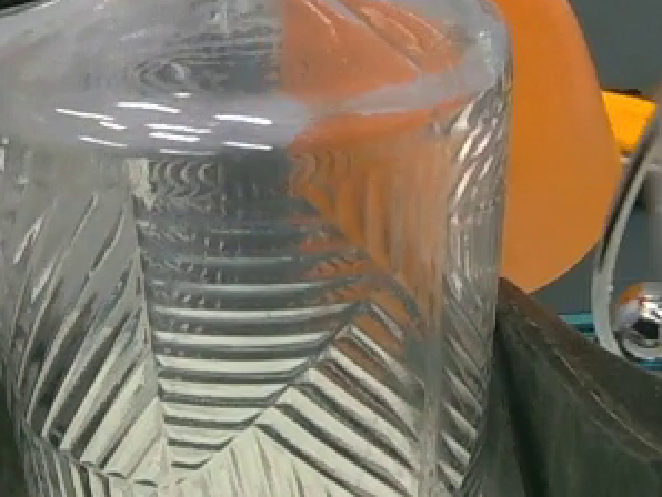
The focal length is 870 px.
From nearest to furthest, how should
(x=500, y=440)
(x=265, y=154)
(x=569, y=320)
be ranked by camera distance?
(x=265, y=154)
(x=500, y=440)
(x=569, y=320)

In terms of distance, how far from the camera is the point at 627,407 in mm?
92

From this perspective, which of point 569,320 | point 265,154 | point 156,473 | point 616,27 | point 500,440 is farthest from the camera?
point 616,27

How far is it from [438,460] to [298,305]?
0.030 m

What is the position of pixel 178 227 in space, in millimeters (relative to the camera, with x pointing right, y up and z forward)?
(-13, 2, 77)

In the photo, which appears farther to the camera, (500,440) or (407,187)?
(500,440)

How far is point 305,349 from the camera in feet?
0.277

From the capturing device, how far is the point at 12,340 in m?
0.095

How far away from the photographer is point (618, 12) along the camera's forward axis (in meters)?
0.501

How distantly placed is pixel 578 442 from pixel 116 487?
0.051 m

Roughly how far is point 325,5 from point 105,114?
2.4 centimetres

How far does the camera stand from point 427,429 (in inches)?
3.81

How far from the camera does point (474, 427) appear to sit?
0.109 metres

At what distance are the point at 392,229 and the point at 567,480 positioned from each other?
0.131ft

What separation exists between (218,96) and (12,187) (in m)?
0.022

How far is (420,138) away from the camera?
80 millimetres

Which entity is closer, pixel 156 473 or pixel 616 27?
pixel 156 473

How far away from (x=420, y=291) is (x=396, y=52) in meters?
0.024

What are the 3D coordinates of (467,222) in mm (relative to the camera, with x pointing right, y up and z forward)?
(14, 3, 90)

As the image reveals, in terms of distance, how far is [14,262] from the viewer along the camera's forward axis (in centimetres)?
8.6

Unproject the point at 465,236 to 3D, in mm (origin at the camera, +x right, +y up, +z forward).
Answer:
(14, 1, 91)

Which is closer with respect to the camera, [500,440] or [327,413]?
[327,413]

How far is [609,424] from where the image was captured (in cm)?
8.8
